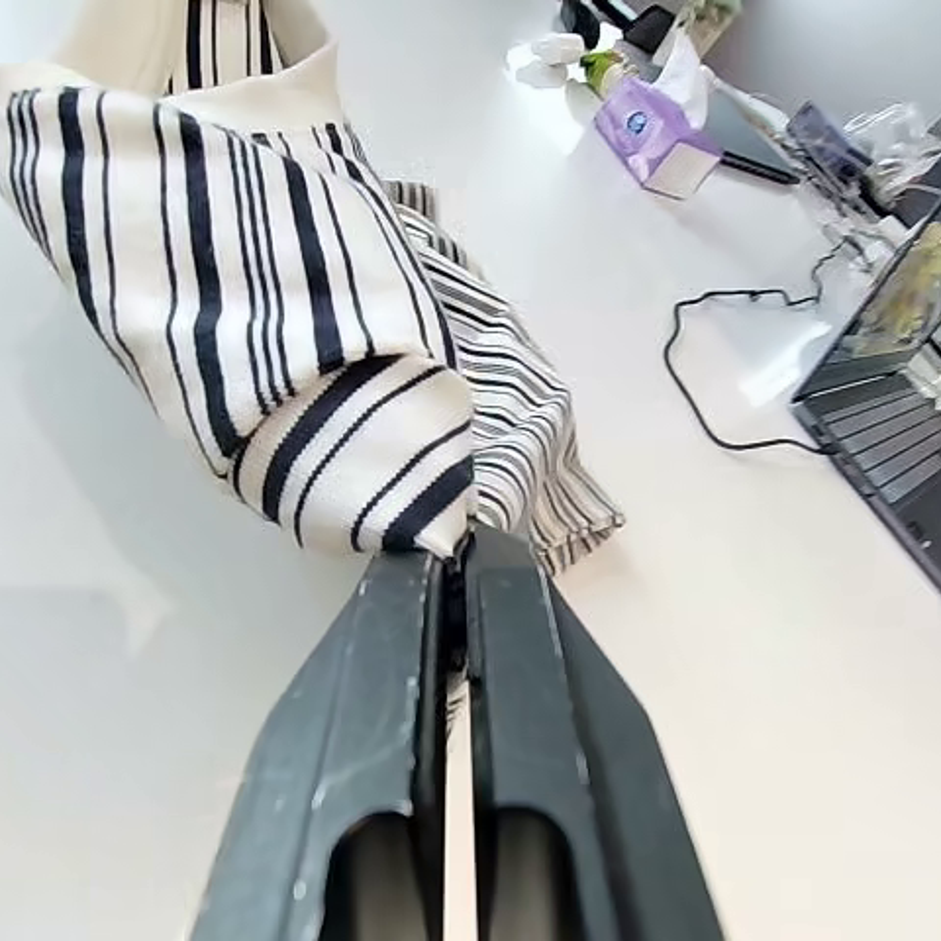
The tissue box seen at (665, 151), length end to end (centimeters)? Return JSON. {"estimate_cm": 14.2}
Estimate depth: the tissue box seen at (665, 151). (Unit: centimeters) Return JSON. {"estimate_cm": 63.1}
